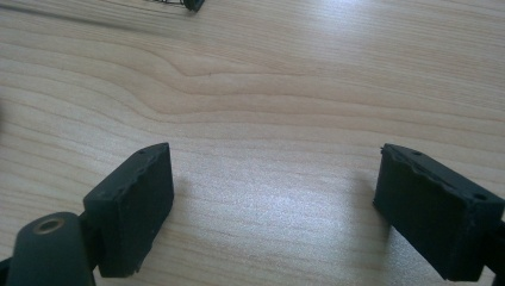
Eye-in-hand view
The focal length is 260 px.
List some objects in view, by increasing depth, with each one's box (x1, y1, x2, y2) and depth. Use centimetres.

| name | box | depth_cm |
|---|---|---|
| black wire mesh object | [0, 143, 174, 286] | 6.9 |
| black wire mesh object | [374, 144, 505, 285] | 6.9 |

